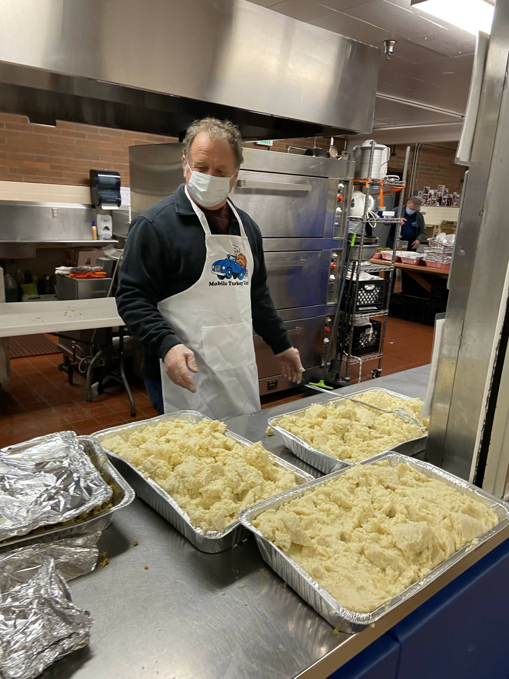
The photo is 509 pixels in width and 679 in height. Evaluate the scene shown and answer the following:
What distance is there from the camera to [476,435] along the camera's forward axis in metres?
1.28

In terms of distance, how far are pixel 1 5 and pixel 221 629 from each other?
1.61 metres

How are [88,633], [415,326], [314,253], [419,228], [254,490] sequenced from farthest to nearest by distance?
[419,228] → [415,326] → [314,253] → [254,490] → [88,633]

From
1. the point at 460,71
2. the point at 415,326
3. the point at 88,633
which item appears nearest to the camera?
the point at 88,633

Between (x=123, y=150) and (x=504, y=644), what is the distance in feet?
21.1

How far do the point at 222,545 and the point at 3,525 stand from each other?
430mm

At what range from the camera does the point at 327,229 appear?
173 inches

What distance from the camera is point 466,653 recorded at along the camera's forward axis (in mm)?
1153

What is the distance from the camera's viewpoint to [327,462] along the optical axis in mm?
1366

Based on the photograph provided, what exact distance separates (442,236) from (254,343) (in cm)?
513

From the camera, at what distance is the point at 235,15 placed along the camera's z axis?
1.74 meters

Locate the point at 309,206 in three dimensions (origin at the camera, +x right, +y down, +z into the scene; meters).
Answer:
(0.48, -1.15, 4.21)

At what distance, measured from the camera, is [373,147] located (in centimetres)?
443

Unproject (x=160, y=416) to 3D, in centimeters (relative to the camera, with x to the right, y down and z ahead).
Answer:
(-29, 24, 151)

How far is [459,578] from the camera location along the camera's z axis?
1103mm

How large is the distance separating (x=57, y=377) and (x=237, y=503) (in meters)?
4.12

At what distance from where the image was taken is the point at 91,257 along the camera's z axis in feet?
18.6

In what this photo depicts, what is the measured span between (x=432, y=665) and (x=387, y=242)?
8.74 m

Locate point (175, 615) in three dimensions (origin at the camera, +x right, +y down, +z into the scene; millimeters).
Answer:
(-140, 493, 871)

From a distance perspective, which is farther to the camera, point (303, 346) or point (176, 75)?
point (303, 346)

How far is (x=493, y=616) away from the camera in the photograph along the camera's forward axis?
1.23 meters

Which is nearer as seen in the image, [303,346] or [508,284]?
[508,284]

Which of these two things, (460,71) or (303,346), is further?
(460,71)
